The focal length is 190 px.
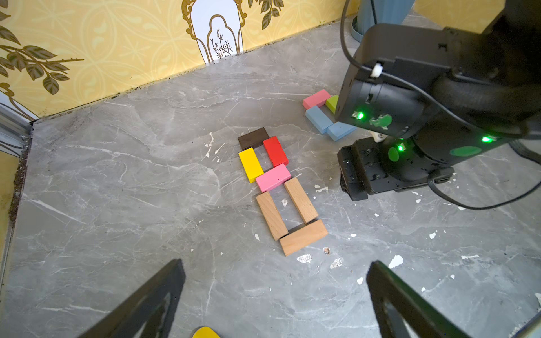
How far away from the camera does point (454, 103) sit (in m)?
0.141

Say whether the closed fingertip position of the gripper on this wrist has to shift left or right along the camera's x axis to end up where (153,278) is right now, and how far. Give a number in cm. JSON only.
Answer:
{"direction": "left", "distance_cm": 5.1}

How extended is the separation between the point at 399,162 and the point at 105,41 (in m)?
0.610

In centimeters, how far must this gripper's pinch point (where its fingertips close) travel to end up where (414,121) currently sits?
16.8

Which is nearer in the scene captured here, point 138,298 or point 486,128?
point 138,298

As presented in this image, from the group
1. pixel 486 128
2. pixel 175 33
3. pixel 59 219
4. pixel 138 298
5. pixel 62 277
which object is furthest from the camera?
pixel 175 33

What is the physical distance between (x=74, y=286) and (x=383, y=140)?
1.592ft

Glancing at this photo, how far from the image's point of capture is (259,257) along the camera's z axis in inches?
11.67

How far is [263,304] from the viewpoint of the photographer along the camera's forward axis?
26.8 cm

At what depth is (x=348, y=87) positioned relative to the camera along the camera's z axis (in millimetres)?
169

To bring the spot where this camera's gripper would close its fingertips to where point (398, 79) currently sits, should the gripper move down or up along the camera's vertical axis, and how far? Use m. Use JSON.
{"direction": "up", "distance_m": 0.111}

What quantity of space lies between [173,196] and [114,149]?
0.184m

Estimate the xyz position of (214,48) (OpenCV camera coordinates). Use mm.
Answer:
(-163, -303, 533)

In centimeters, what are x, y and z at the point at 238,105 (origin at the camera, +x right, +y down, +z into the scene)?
(-8.0, -12.7, 44.8)

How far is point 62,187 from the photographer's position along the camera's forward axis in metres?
0.366

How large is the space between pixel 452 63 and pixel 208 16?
20.65 inches

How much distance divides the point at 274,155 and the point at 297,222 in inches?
4.84

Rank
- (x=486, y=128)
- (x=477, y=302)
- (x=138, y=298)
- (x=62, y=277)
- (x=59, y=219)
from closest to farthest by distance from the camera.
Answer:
1. (x=138, y=298)
2. (x=486, y=128)
3. (x=477, y=302)
4. (x=62, y=277)
5. (x=59, y=219)

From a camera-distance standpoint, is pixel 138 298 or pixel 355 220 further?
pixel 355 220

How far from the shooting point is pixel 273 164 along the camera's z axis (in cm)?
35.8

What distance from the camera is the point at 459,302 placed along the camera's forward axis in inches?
10.20

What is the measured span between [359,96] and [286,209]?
0.711 feet

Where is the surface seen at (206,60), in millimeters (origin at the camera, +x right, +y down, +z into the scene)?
(-189, -279, 548)

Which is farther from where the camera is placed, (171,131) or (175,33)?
(175,33)

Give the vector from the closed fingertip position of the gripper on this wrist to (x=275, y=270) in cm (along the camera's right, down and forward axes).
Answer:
(0.6, 10.2, 19.2)

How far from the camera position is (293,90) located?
0.462 metres

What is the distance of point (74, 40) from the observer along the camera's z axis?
1.305 ft
